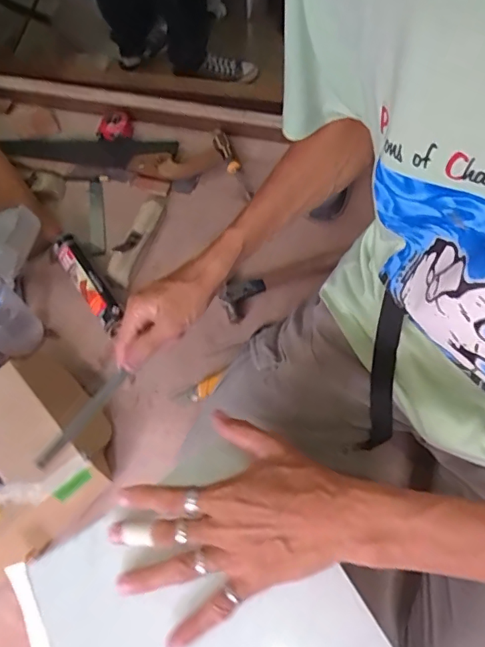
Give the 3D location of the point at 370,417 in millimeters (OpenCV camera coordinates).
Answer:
(148, 109, 566)

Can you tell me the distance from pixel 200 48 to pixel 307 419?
56.56 inches

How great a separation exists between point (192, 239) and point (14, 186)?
409mm

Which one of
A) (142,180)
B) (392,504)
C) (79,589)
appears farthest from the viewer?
(142,180)

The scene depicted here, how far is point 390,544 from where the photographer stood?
0.32 metres

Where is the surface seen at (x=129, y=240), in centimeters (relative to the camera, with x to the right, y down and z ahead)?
(-21.2, -15.7, 92.5)

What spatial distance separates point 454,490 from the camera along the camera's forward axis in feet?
1.78

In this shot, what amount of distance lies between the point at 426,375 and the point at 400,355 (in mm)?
31

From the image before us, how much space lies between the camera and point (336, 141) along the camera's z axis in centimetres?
47.5

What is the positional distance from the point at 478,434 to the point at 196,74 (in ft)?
4.94

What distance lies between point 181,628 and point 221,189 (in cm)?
83.7

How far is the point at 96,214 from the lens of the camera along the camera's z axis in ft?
3.29

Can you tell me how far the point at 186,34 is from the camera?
4.940 feet

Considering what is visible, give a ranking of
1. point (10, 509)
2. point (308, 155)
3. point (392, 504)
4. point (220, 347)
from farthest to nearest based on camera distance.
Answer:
1. point (220, 347)
2. point (10, 509)
3. point (308, 155)
4. point (392, 504)

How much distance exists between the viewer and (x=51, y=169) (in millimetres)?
1025

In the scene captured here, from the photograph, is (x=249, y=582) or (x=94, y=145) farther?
(x=94, y=145)

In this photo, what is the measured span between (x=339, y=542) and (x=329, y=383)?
0.24 metres

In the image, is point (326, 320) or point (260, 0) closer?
point (326, 320)

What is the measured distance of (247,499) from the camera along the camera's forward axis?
356 millimetres

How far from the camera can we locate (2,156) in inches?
41.39

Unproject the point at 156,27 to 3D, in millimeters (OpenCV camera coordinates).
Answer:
(-305, -1050, 1706)

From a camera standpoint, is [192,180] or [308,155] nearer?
[308,155]

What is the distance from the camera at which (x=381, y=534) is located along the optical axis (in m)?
0.32
